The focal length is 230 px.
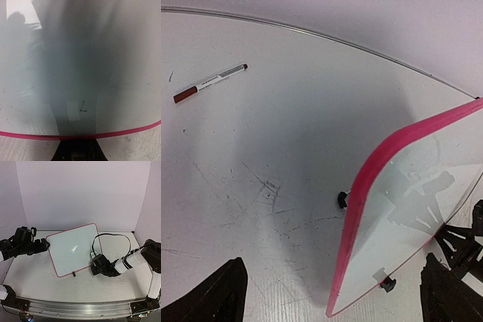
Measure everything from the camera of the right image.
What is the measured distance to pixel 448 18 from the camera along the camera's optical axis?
0.44 m

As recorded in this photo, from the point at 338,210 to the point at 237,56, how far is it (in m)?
0.33

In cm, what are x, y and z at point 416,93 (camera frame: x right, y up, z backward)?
(24.7, 17.4, -54.3)

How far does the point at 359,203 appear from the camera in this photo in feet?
0.33

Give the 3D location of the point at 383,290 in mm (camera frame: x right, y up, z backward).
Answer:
(96, -208, -317)

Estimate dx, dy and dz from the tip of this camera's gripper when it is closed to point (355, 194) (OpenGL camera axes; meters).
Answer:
(0.009, 0.035, -0.004)

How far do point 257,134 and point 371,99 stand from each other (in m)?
0.26

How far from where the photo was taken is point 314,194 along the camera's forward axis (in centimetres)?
34.0

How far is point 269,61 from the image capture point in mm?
401

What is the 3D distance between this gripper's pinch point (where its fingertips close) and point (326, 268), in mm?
233

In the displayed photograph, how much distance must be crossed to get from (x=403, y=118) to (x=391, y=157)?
1.414ft

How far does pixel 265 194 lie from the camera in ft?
1.02

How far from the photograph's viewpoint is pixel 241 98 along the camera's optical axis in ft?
1.16

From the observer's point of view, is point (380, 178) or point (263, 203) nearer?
point (380, 178)

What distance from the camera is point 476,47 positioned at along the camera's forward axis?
0.52 meters

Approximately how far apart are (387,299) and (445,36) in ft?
2.11

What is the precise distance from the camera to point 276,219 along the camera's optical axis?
1.001ft

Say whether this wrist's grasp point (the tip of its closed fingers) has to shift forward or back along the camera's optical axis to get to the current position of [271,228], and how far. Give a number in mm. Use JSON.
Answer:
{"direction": "forward", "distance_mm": 203}

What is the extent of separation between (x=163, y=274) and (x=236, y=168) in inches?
7.08

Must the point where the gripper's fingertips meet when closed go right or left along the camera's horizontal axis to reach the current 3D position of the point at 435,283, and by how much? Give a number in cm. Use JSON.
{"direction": "right", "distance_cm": 4.0}

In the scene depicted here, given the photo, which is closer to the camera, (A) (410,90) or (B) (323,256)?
(B) (323,256)

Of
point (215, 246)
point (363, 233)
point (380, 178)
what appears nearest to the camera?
point (380, 178)

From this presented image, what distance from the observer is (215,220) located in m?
0.27

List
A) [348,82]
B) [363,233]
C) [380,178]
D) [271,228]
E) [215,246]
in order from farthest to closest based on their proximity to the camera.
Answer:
[348,82] → [271,228] → [215,246] → [363,233] → [380,178]

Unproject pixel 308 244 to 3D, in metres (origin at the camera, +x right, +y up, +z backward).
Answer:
(-0.020, -0.117, -0.307)

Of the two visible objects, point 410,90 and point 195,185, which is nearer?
point 195,185

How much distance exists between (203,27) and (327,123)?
0.33 m
